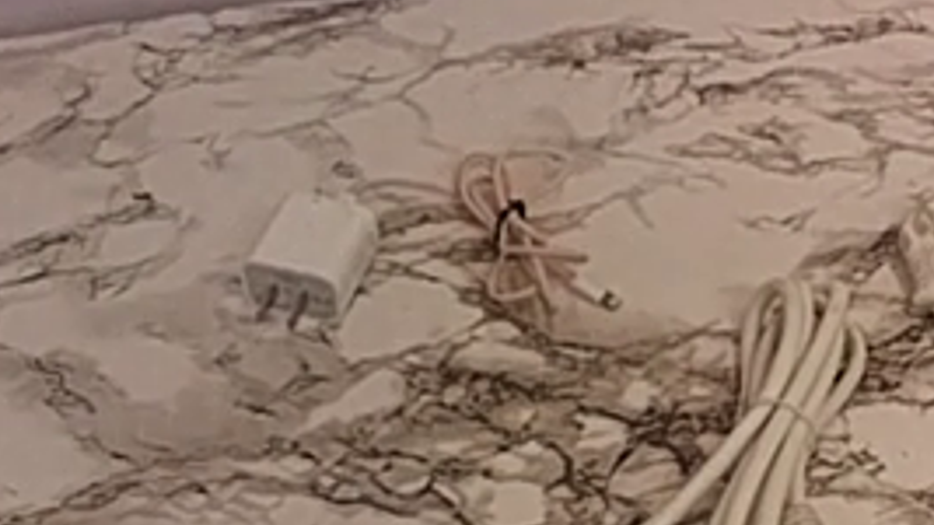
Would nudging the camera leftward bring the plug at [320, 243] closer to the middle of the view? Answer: yes
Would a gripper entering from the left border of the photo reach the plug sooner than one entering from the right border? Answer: yes
